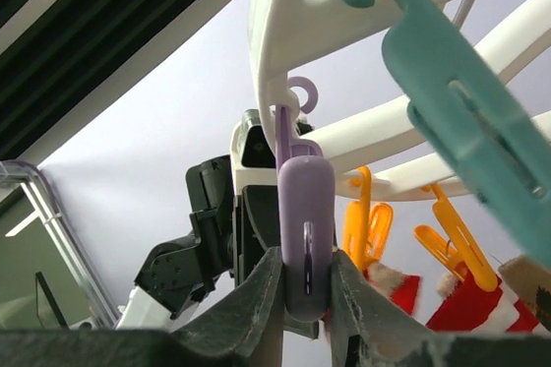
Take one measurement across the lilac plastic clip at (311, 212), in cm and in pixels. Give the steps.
True size ≈ 1.5 cm
Endpoints: (280, 214), (333, 211)
Size in the image = √((333 − 280)² + (214 − 211)²) = 53 px
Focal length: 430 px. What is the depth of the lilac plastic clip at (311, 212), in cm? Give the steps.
Distance from the camera = focal length × true size / size in the image = 430 × 1.5 / 53 = 12.2 cm
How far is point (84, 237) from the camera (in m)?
0.864
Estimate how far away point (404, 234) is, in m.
0.703
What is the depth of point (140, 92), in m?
0.814
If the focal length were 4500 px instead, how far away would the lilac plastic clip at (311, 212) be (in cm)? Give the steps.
Distance from the camera = focal length × true size / size in the image = 4500 × 1.5 / 53 = 127.4 cm
